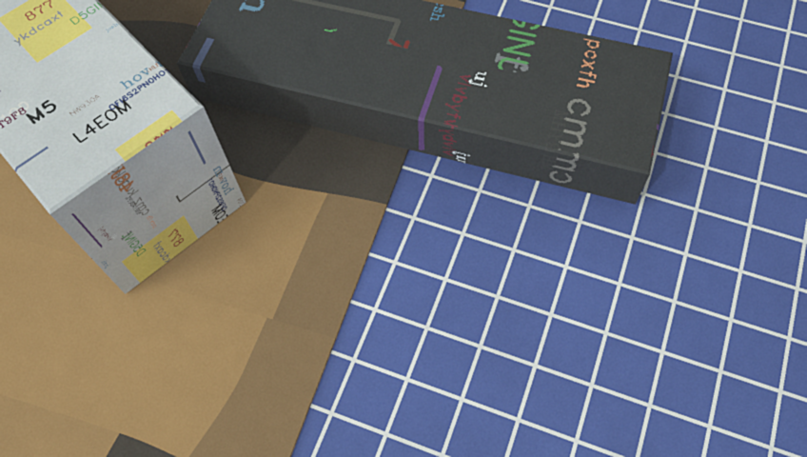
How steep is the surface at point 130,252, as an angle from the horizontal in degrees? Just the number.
90

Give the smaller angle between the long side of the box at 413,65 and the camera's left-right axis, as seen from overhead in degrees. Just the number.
17

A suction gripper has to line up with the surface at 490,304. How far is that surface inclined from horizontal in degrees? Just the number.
0

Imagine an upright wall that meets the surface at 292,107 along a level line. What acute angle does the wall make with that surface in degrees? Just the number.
0

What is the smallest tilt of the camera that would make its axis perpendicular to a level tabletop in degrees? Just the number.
27

